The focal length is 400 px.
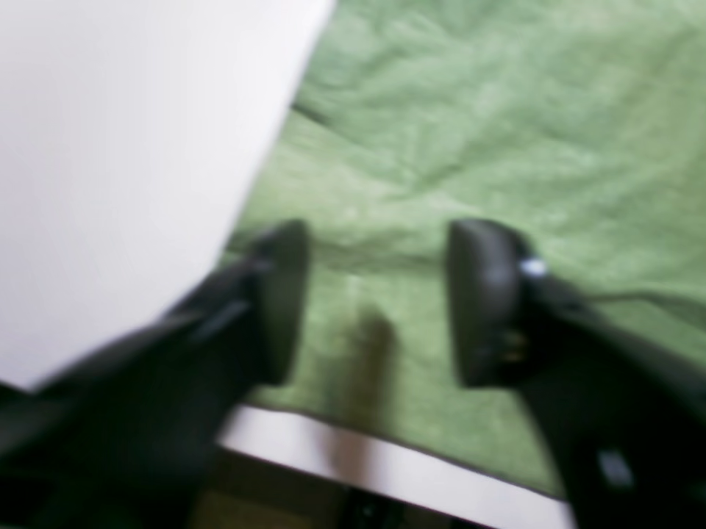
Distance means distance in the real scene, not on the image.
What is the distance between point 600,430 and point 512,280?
0.032 meters

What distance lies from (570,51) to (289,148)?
12.2 centimetres

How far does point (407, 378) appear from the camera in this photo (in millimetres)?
156

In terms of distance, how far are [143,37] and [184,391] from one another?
13.5 centimetres

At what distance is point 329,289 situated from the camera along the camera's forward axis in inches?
6.10

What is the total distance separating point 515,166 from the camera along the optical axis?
15.9 centimetres

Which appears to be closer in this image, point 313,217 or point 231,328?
point 231,328

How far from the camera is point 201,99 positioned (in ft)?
0.487

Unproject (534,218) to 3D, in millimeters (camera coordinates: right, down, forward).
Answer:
(75, -19, 160)

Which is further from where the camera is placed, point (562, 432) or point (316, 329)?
point (316, 329)

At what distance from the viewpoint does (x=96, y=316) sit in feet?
0.488

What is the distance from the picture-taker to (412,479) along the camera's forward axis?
0.158 meters

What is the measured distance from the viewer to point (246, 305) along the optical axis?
8.5cm

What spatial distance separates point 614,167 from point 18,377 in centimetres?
24.4

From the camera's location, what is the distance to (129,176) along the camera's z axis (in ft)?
0.485

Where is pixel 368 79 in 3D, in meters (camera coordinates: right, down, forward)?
(0.006, -0.071, 0.153)

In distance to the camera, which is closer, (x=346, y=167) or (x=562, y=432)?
(x=562, y=432)

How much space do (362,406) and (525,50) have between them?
157mm

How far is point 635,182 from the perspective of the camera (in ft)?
0.537

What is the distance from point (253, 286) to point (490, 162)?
114 mm

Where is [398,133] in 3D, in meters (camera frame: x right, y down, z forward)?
(0.018, -0.051, 0.155)
